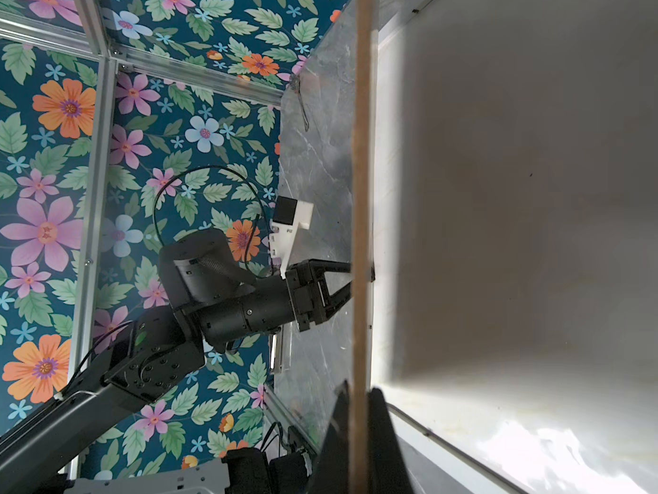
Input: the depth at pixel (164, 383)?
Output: Roughly 370 millimetres.
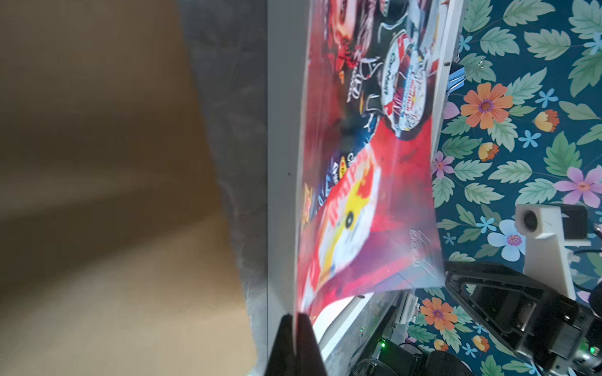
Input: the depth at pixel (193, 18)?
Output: Roughly 99 millimetres.
